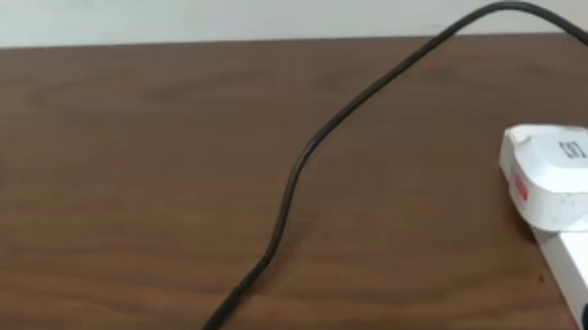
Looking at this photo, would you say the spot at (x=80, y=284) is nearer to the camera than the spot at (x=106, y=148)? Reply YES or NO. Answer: YES
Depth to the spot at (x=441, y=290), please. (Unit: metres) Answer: 0.340m
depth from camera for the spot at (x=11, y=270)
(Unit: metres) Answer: 0.356m
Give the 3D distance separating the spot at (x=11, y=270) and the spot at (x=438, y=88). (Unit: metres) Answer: 0.339m
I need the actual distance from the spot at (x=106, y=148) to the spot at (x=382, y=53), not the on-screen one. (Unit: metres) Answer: 0.257m
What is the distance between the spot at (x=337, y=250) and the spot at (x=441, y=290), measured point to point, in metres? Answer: 0.059m
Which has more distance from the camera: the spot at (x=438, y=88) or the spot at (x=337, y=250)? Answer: the spot at (x=438, y=88)
